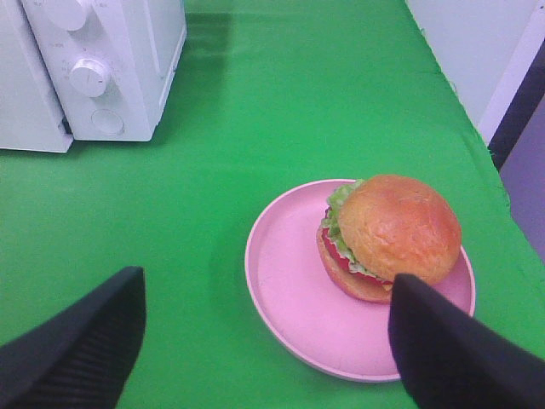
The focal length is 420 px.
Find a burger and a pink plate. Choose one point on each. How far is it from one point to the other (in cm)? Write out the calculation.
Burger: at (392, 236), depth ≈ 32.8 cm
Pink plate: at (289, 294), depth ≈ 38.2 cm
Offset across the image ≈ 9.6 cm
Depth offset = 38.2 - 32.8 = 5.4 cm
Straight-line distance = √(offset across the image² + depth offset²) = √(9.6² + 5.4²) = 11.0 cm
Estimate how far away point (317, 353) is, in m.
0.346
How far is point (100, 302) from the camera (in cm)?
9.2
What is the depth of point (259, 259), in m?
0.403
